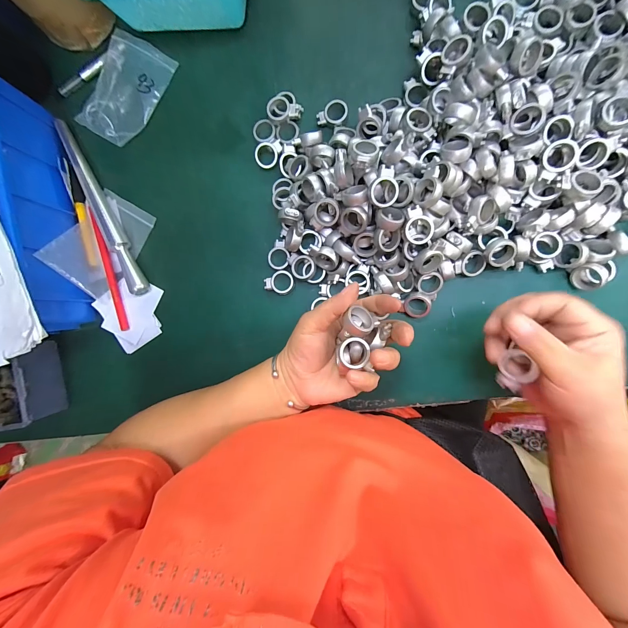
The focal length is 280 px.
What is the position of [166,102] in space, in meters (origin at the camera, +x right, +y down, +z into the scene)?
(-0.176, -0.253, 0.337)

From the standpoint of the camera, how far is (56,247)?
12.32 inches

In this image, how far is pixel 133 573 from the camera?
11.9cm

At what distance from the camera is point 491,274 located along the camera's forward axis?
29.3 centimetres

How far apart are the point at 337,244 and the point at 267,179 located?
4.57 inches

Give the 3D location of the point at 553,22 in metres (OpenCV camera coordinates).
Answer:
(0.231, -0.281, 0.272)

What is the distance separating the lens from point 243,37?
324 millimetres

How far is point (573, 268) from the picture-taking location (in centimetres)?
27.6

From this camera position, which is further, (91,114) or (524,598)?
(91,114)

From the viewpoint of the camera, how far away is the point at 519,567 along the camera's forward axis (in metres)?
0.15

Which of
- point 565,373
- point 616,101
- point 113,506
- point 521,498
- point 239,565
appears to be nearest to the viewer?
point 239,565

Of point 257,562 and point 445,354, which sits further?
point 445,354

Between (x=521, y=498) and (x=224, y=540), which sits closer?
(x=224, y=540)

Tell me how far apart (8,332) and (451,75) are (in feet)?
1.60

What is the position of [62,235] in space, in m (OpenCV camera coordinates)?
(-0.289, -0.090, 0.324)

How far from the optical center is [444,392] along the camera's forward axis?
11.90 inches

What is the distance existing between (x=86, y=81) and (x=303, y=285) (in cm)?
36.7

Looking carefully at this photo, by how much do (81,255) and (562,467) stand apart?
536mm

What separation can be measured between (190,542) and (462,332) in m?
0.29

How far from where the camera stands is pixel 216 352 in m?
0.33

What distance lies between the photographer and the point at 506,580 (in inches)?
5.89

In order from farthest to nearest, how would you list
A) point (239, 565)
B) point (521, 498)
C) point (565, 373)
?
point (521, 498), point (565, 373), point (239, 565)

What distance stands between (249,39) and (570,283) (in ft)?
1.44
